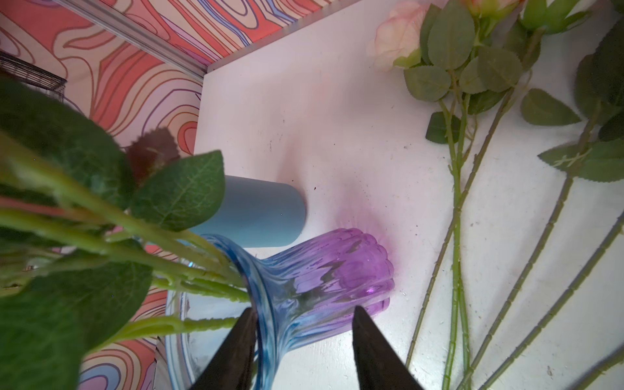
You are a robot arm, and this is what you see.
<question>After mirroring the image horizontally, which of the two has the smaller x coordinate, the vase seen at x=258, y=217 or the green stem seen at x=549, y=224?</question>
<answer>the green stem</answer>
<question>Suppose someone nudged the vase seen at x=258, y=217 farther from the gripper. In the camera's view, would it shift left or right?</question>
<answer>left</answer>
